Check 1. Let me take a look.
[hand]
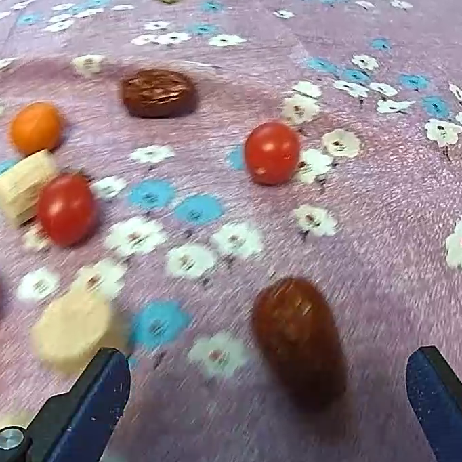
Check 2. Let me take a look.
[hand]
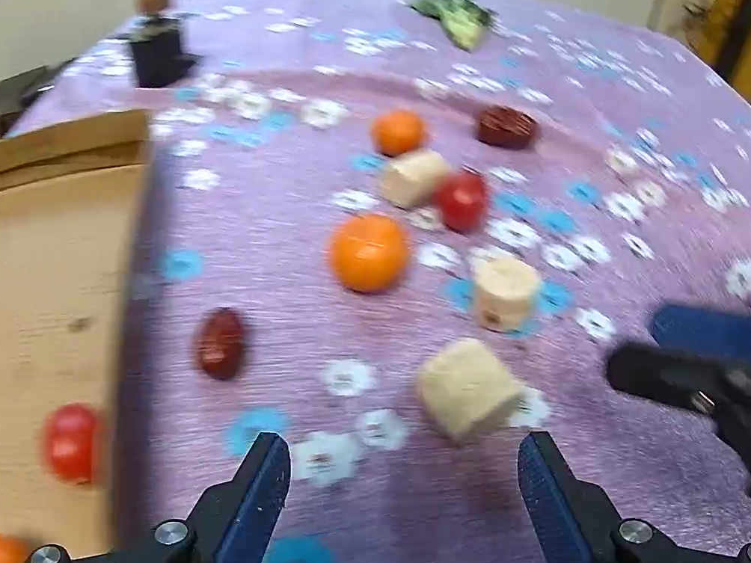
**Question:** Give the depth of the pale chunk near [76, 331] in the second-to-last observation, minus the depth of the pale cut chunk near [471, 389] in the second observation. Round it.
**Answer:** -1 inch

